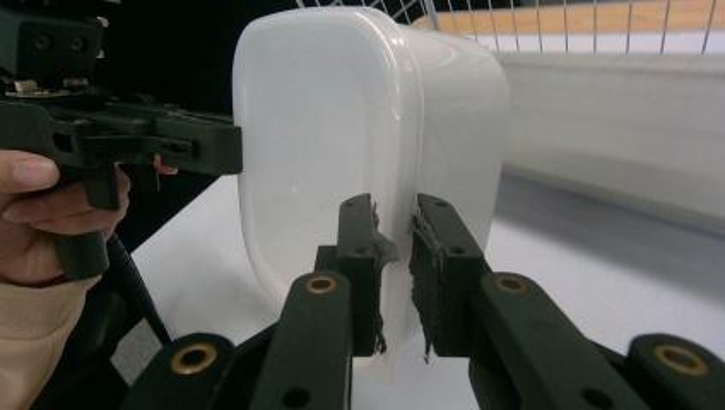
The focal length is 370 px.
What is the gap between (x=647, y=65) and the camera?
11.91 inches

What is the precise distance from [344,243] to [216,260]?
0.358 metres

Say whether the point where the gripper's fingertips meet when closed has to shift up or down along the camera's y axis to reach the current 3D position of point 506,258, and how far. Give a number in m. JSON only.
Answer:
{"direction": "down", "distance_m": 0.032}

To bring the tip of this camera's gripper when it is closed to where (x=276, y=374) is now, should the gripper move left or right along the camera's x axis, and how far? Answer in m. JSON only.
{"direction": "left", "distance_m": 0.020}

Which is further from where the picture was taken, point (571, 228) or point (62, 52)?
point (571, 228)

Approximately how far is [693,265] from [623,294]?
0.134ft

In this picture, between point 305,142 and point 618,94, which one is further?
point 618,94

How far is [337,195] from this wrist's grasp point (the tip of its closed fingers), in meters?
0.041

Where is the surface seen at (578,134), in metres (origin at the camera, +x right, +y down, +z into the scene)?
(0.169, -0.055, 0.288)

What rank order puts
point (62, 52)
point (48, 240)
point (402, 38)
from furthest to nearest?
point (48, 240)
point (62, 52)
point (402, 38)

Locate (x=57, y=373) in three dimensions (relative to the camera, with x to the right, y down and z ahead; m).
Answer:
(-0.287, 0.159, 0.348)

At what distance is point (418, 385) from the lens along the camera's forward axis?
23.3cm

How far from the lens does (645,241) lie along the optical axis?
231 mm

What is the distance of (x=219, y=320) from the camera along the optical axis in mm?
339

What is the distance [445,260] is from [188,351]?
0.155 ft

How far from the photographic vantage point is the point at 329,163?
0.147 metres

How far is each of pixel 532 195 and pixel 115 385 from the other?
0.448 m

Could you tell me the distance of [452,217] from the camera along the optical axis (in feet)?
0.295

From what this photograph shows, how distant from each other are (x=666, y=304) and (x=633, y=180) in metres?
0.083

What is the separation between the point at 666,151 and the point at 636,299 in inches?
4.25

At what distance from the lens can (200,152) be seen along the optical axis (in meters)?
0.167

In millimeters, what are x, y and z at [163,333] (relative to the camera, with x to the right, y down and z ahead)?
(-192, 125, 357)

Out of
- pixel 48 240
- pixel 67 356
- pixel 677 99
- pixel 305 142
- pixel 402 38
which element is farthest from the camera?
pixel 67 356

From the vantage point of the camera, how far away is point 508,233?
27.5cm

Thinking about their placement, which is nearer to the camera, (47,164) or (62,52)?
(47,164)

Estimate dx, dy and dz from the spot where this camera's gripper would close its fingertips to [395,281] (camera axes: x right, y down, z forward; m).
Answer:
(0.001, 0.017, 0.001)

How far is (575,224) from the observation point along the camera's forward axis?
258mm
